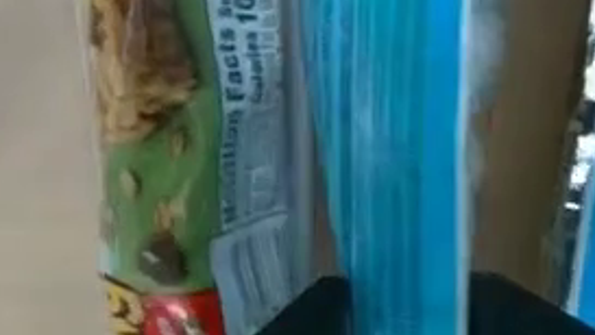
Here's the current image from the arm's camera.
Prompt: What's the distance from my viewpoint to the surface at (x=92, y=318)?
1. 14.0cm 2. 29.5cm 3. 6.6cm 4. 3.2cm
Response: 1

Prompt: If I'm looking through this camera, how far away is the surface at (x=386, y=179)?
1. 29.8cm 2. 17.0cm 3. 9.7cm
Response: 3

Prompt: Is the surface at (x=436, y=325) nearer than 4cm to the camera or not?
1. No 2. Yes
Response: 1

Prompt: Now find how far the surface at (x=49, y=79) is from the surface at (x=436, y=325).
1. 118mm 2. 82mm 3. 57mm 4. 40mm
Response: 2

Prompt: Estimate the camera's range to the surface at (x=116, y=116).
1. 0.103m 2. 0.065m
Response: 1

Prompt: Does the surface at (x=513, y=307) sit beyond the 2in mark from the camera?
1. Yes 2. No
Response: 1

